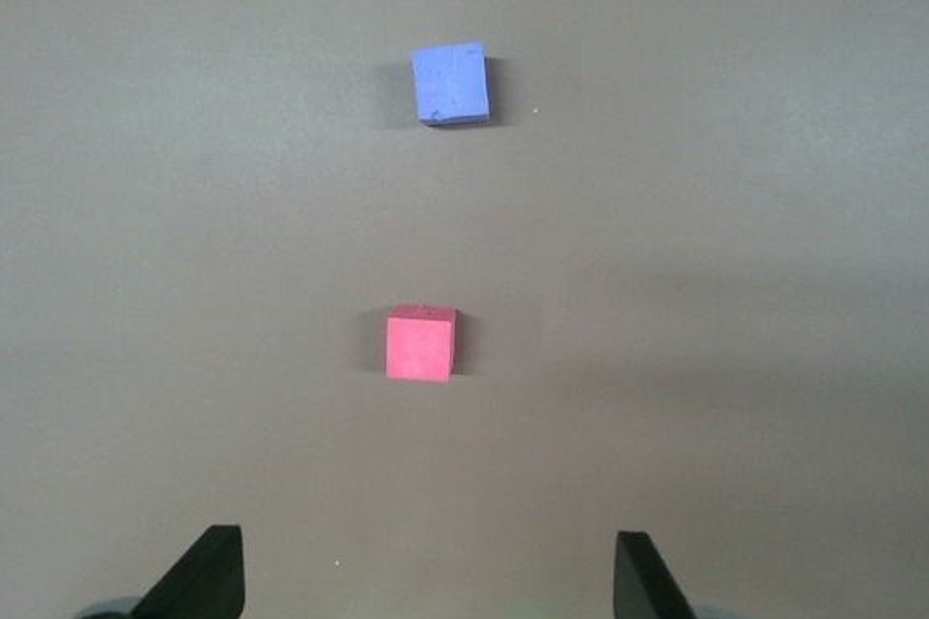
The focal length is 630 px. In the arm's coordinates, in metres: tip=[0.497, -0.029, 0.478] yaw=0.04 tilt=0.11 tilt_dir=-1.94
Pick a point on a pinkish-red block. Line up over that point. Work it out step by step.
Pinkish-red block: pixel (419, 354)
Where the gripper would land: (480, 300)
Offset right in the image ≈ -0.057 m
Offset up in the image ≈ -0.043 m
Image right, in the arm's axes = (cos(yaw), sin(yaw)) = (cos(0.04), sin(0.04)) = (0.999, 0.040)
Image up, in the arm's axes = (-sin(yaw), cos(yaw)) = (-0.040, 0.999)
Move = offset right × image right + offset up × image up = -0.057 × (0.999, 0.040) + (-0.043) × (-0.040, 0.999) = (-0.055, -0.045) m
New position = tip + move = (0.497, -0.029) + (-0.055, -0.045) = (0.442, -0.074) m
Length of the move = √((-0.055)² + (-0.045)²) = 0.071 m
Lined up before moving (within 0.02 m)? 0.071 ≥ 0.02, so no
